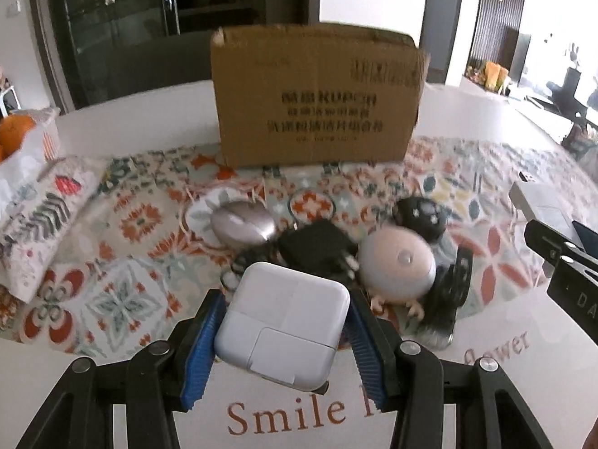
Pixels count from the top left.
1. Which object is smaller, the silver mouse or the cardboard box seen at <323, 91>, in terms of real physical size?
the silver mouse
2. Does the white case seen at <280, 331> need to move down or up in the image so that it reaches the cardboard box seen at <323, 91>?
up
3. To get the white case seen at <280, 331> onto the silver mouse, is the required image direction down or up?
up
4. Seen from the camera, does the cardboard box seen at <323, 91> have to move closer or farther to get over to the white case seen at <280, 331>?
closer
